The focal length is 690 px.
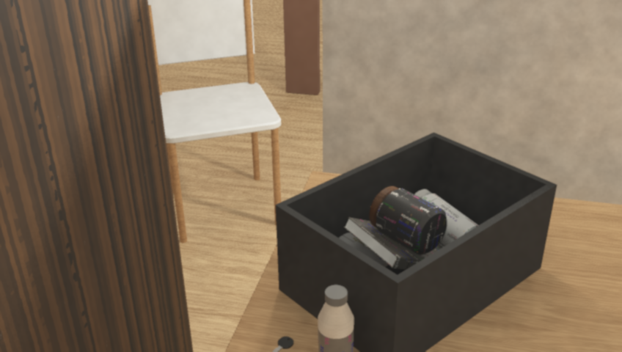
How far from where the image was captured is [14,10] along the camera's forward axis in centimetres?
101.7

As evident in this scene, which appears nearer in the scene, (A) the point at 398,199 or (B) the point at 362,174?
(A) the point at 398,199

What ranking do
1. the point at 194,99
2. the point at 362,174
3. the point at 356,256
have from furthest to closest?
the point at 194,99 > the point at 362,174 > the point at 356,256

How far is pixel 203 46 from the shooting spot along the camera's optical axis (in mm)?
2729

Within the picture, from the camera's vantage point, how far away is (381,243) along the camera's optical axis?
1.052 meters

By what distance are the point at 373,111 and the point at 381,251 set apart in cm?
59.8

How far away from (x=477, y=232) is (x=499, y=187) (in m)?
0.221

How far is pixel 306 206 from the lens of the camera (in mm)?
1117

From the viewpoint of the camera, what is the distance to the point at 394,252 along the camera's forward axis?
103.9 centimetres

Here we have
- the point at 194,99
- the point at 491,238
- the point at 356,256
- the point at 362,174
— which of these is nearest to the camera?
the point at 356,256

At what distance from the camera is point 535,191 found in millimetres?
1151

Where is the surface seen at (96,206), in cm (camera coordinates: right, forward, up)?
(-40.7, 131.2, -5.8)

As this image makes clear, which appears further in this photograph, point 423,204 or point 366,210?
point 366,210

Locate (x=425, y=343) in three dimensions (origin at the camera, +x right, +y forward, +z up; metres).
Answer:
(0.170, 1.029, -0.249)

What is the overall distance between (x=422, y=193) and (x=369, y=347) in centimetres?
31.5

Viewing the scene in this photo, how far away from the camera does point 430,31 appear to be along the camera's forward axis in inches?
57.74

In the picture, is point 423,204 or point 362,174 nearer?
point 423,204

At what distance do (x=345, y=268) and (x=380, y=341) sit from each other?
0.379 ft

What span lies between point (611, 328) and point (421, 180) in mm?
417

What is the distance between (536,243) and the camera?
1162mm

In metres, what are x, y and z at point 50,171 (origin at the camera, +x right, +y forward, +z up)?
(-0.434, 1.151, 0.007)

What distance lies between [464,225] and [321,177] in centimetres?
42.4

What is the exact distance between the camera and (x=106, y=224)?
53.47 inches
